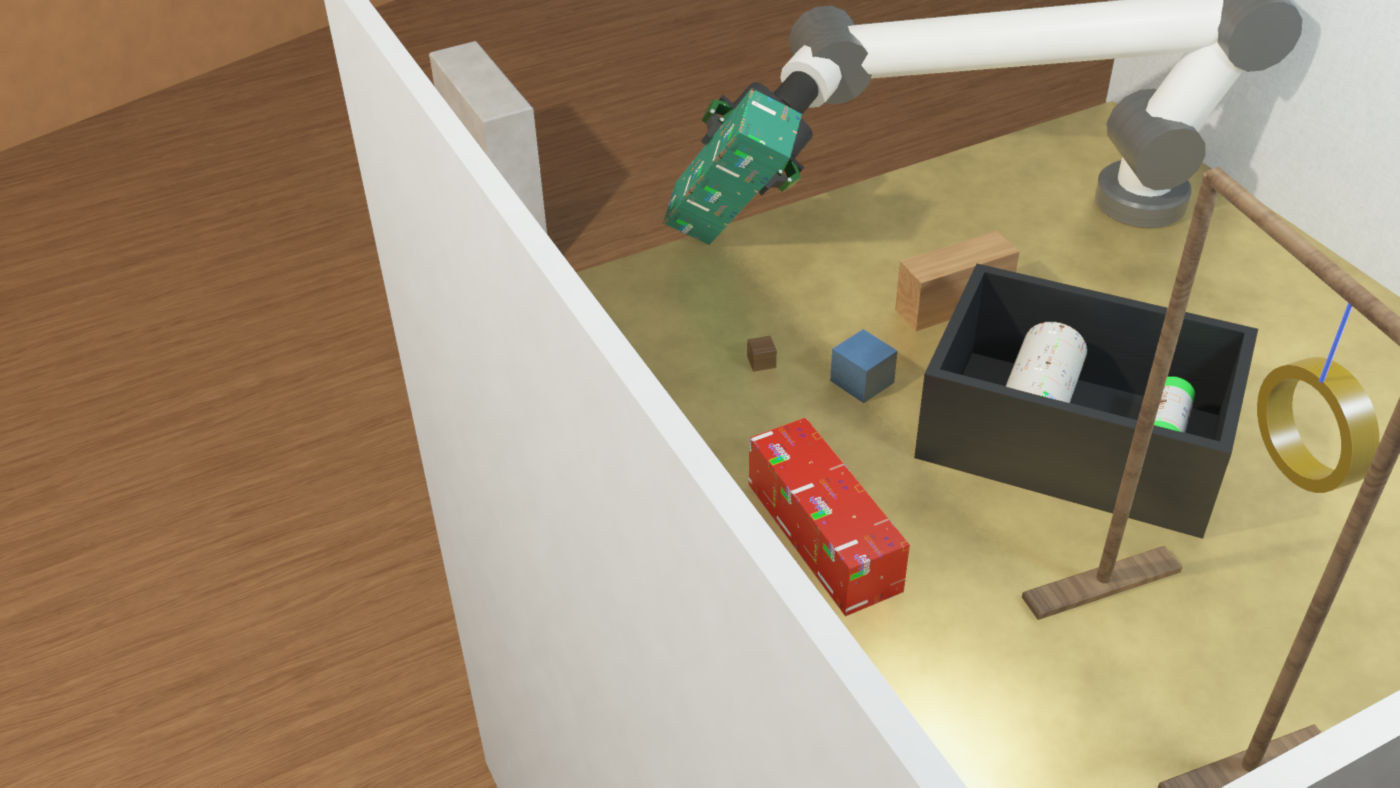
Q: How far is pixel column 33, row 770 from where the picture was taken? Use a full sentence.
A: Pixel column 33, row 770 sits 2.30 m from the camera.
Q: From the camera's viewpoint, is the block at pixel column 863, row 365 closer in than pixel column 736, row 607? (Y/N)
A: N
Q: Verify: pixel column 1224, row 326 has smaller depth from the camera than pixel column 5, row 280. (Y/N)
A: Y
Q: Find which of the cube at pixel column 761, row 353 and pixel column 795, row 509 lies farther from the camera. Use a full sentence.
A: Of the cube at pixel column 761, row 353 and pixel column 795, row 509, the one farther from the camera is the cube at pixel column 761, row 353.
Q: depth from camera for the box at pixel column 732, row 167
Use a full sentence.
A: In this image, the depth of the box at pixel column 732, row 167 is roughly 1.62 m.
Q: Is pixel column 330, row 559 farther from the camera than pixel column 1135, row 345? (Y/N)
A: Y
